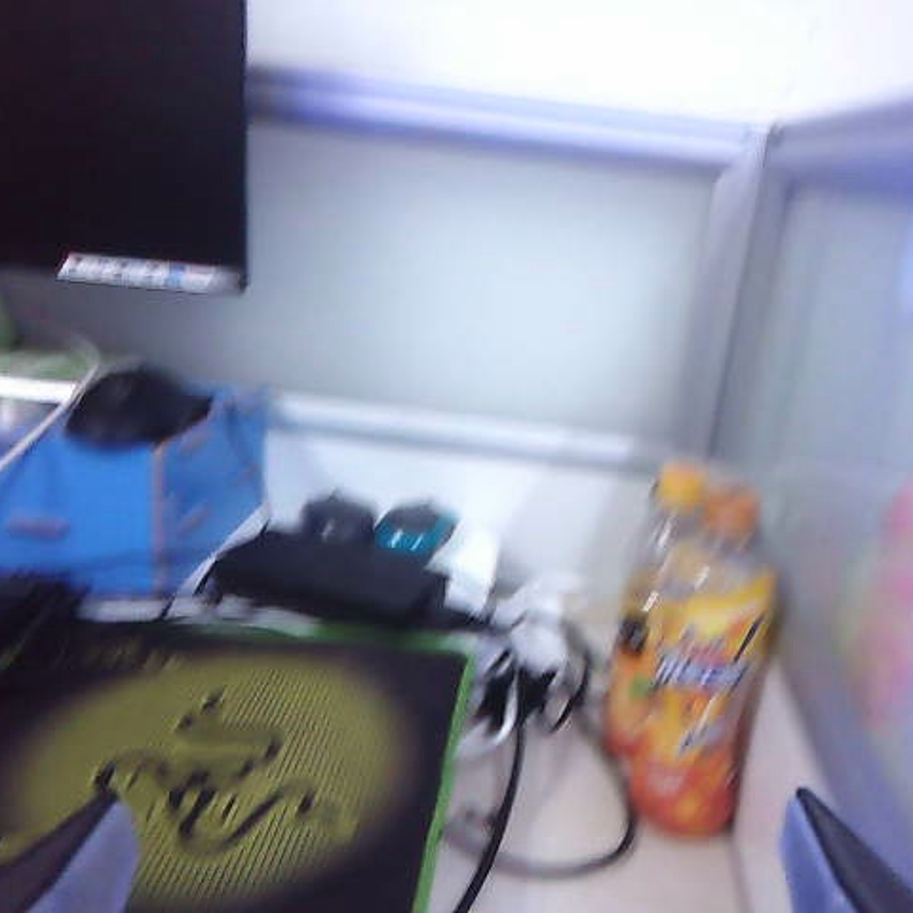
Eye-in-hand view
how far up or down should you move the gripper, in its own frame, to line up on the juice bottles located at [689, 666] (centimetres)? 28.4 centimetres down
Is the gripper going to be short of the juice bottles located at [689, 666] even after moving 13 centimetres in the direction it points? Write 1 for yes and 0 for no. 1
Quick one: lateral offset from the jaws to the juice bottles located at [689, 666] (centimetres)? 9.0 centimetres to the right
